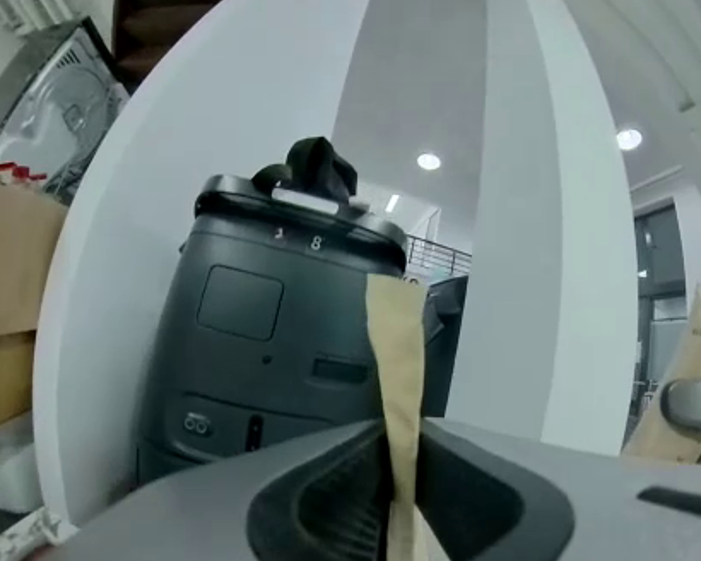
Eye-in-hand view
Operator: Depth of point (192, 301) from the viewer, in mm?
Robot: Depth: 489 millimetres.
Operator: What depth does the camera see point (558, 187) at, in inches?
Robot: That's 10.6 inches.
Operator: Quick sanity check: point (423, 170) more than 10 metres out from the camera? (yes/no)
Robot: No.
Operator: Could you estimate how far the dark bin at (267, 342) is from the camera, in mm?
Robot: The depth is 489 millimetres.
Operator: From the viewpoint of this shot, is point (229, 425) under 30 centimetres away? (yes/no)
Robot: No.
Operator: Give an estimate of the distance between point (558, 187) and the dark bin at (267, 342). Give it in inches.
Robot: Somewhere around 21.6 inches.
